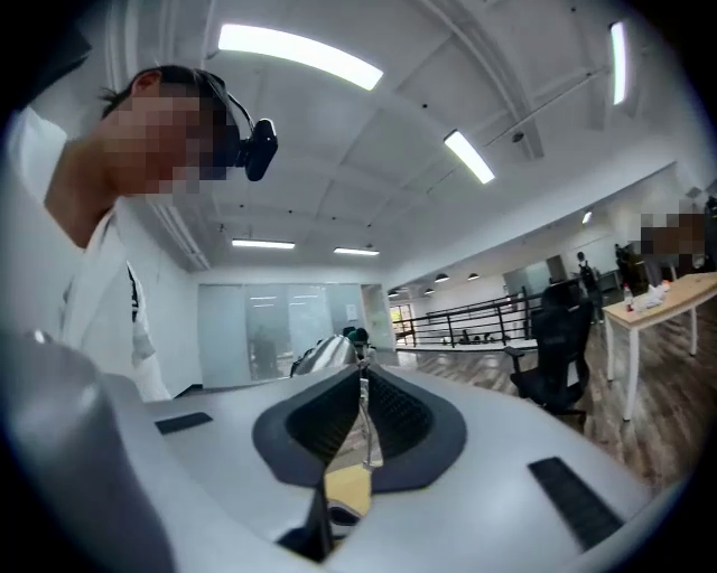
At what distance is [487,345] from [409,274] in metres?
2.85

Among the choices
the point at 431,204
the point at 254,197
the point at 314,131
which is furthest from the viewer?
the point at 431,204

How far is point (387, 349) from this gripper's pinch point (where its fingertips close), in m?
5.57

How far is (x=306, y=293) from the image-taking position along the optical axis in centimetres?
448.4

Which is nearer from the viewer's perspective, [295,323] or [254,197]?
[254,197]

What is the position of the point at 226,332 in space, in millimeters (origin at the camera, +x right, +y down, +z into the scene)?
(-3097, 1187, 3235)

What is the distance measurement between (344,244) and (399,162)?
119.49 inches

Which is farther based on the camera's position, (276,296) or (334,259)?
(334,259)

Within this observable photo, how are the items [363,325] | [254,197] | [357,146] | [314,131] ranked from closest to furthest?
[314,131]
[357,146]
[254,197]
[363,325]

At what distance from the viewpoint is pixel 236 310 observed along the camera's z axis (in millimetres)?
3500

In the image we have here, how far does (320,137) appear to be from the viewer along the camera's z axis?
2080 millimetres

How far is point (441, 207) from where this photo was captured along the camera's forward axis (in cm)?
388.3

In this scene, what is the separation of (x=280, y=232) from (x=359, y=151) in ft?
9.19

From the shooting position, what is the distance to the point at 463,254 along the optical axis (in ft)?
11.65

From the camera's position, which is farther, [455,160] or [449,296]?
[449,296]

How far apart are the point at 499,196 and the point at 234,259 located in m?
6.31

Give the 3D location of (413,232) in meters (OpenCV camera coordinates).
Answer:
(1.567, -1.461, 4.734)

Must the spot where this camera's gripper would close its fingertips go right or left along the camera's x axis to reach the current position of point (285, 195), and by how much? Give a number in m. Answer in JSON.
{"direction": "left", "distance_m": 1.550}

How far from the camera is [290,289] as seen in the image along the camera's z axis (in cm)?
431.9

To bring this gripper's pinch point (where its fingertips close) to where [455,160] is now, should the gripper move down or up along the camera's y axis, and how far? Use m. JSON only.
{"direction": "up", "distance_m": 2.356}

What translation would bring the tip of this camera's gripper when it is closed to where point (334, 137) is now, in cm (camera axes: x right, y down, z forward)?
(-39.4, -228.1, 200.7)

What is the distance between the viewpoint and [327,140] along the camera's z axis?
2.15 meters

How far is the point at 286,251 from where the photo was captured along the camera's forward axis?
454.7 centimetres

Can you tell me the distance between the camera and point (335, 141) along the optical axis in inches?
86.24

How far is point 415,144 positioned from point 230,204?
376.4cm

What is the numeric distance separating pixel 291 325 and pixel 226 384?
2.11 meters

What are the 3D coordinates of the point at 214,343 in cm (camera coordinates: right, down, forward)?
(-332.3, 139.6, 302.0)
